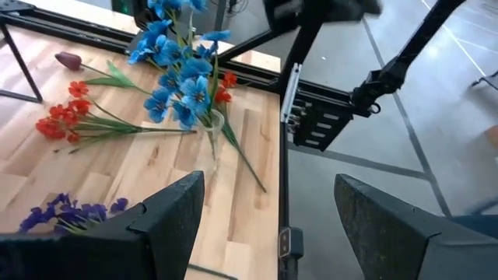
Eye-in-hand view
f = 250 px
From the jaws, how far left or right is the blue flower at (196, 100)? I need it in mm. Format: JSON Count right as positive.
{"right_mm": -63}

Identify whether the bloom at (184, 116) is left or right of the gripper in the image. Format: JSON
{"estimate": "left"}

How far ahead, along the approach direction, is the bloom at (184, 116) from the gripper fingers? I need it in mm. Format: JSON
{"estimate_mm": 153}

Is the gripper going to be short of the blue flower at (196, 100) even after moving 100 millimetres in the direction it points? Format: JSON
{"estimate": true}

